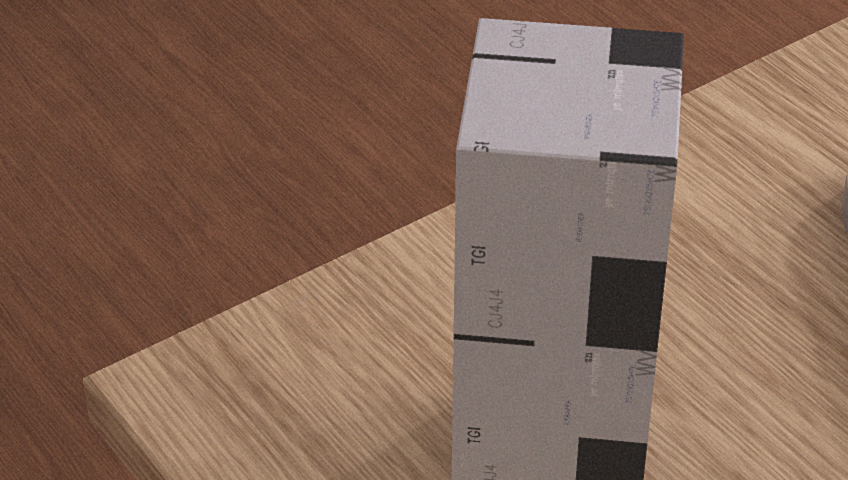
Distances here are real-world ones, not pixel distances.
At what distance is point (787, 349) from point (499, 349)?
187 mm

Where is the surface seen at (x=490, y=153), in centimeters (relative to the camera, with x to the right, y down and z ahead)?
(2.1, -2.8, 67.1)

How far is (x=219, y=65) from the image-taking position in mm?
2084

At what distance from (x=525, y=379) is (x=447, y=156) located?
124.7 centimetres

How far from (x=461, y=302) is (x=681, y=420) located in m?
0.16

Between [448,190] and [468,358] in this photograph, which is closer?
[468,358]

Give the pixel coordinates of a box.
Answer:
[561,248]

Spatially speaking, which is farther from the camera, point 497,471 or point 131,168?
point 131,168

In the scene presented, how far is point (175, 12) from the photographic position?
2.15m

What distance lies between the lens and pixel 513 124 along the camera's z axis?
2.231 feet

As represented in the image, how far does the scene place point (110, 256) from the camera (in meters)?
1.88

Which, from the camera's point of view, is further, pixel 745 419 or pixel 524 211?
pixel 745 419

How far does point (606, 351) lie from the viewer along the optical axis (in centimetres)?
72.4

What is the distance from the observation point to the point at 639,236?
687mm

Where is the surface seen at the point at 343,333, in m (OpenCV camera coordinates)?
(-0.034, 0.039, 0.876)

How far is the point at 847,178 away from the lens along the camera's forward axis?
0.92 metres

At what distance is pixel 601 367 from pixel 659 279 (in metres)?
0.05

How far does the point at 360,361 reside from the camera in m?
0.86
